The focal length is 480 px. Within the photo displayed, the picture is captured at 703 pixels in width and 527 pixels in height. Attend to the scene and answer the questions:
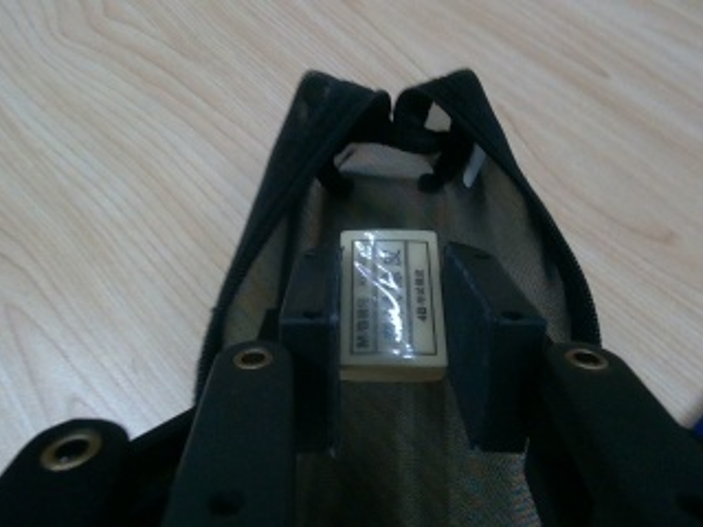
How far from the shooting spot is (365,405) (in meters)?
0.175

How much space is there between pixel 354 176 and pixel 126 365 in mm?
122

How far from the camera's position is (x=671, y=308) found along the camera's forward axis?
0.635 ft

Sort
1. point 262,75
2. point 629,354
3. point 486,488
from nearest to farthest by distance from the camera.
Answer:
point 486,488
point 629,354
point 262,75

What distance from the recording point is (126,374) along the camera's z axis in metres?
0.178

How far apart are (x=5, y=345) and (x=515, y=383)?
0.629ft

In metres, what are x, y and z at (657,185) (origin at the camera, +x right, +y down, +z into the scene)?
(0.140, -0.036, 0.218)

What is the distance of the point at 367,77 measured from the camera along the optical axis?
24.1 cm

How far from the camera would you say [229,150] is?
22.1 cm

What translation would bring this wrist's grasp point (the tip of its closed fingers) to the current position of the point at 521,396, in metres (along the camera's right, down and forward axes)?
(0.020, 0.015, -0.036)

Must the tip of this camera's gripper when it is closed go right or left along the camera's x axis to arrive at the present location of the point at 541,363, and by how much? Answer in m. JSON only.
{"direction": "right", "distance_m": 0.022}

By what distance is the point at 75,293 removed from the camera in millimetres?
191

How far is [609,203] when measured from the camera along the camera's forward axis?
0.214 metres

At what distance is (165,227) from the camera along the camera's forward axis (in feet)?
0.669

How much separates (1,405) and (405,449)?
0.488 feet

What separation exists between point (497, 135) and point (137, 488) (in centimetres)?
13.1

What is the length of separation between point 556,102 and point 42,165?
247 mm

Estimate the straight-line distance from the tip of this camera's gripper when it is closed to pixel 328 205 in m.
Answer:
0.103

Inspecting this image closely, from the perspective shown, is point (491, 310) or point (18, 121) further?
point (18, 121)

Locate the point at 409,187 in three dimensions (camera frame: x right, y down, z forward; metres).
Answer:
(0.026, -0.034, 0.214)

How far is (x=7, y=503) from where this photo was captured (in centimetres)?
4.9

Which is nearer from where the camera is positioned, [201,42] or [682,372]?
[682,372]

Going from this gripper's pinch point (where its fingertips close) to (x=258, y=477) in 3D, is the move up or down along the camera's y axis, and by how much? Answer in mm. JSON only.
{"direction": "down", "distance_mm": 16}

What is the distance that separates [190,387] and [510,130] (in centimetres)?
18.3

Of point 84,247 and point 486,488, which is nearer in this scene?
point 486,488

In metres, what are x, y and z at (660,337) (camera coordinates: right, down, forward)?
(0.121, 0.029, 0.189)

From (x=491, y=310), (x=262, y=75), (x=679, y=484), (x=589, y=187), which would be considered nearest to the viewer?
(x=679, y=484)
